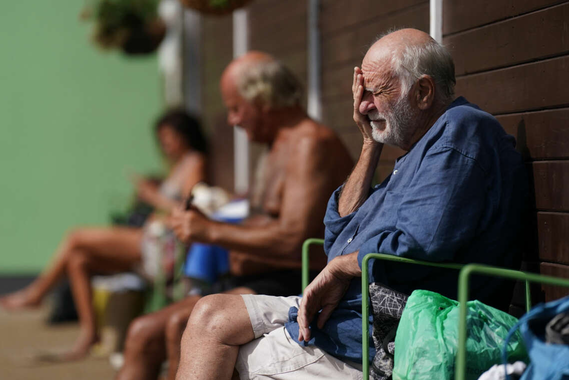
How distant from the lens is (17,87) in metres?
14.0

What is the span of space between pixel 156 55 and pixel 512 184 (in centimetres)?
1120

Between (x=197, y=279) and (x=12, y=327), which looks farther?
(x=12, y=327)

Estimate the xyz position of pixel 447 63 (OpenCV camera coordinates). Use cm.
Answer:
(44, -34, 382)

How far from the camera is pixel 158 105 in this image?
1469 centimetres

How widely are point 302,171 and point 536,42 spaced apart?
1.55m

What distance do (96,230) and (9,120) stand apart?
4.94 m

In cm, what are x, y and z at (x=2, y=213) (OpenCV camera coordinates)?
(-279, 23, 1401)

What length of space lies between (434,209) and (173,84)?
10.7 metres

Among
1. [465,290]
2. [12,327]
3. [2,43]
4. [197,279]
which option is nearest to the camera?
[465,290]

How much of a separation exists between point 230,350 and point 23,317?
8302mm

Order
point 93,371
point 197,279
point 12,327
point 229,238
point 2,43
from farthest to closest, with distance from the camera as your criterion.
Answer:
point 2,43 → point 12,327 → point 93,371 → point 197,279 → point 229,238

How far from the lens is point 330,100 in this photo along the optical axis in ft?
24.5

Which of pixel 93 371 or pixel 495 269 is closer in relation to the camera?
pixel 495 269

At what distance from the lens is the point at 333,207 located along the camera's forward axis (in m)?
4.34

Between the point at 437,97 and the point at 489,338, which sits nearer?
the point at 489,338

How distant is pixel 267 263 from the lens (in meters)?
5.66

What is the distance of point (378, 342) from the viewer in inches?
140

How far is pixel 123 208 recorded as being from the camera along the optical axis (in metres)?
14.3

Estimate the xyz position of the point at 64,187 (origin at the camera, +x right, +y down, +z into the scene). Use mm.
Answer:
(-2213, -23, 14227)

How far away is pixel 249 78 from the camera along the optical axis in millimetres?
6085

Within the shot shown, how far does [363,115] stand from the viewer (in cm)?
405

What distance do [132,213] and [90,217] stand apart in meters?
4.07
